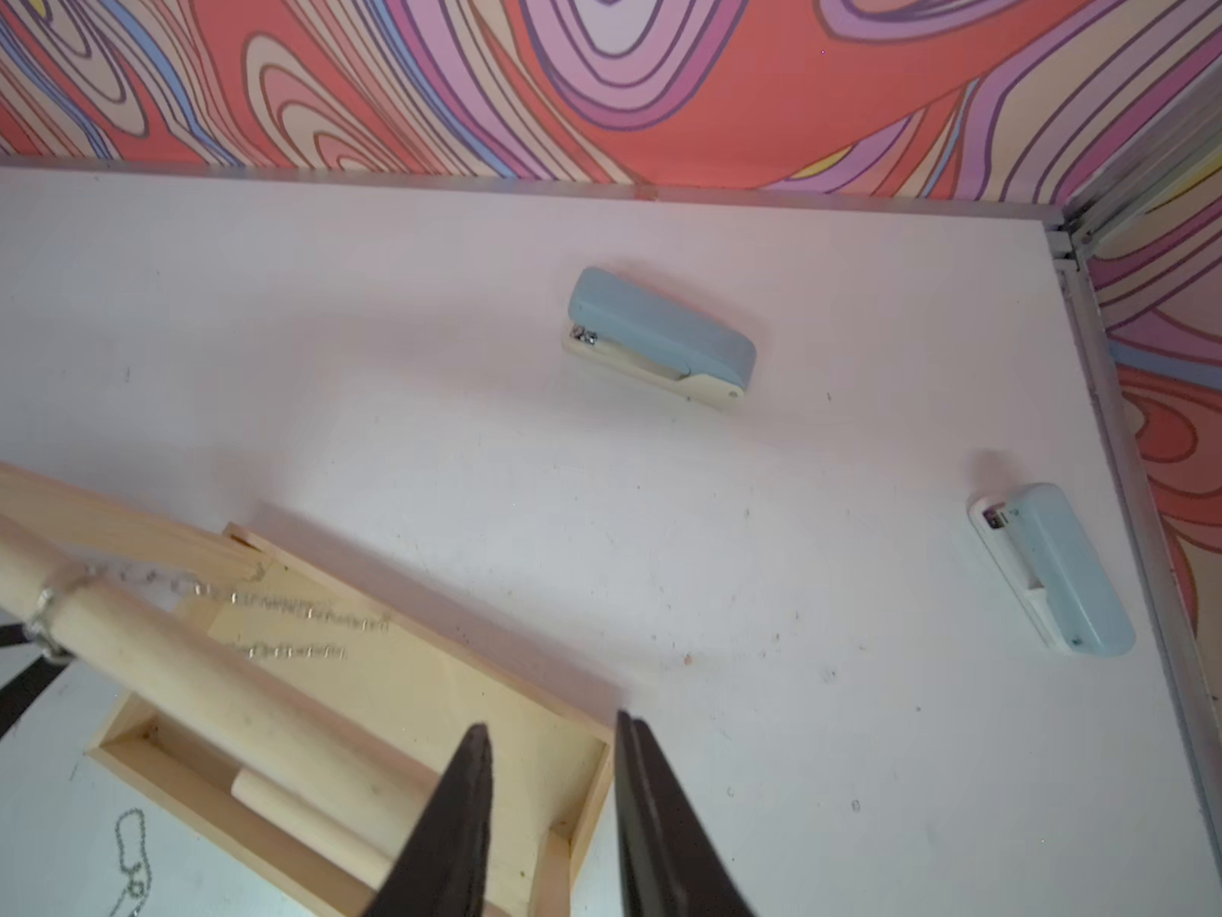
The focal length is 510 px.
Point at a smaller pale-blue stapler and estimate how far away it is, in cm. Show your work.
Pixel: (633, 329)
Endpoints: (569, 303), (749, 377)
Size in pixels = √((749 - 569)² + (377 - 303)²) = 195 px
Physical size ≈ 14.2 cm
Distance = focal length · physical size / size in pixels = 510 · 14.2 / 195 = 37.1 cm
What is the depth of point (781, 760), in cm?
33.5
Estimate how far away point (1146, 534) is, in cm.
40.0
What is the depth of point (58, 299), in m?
0.471
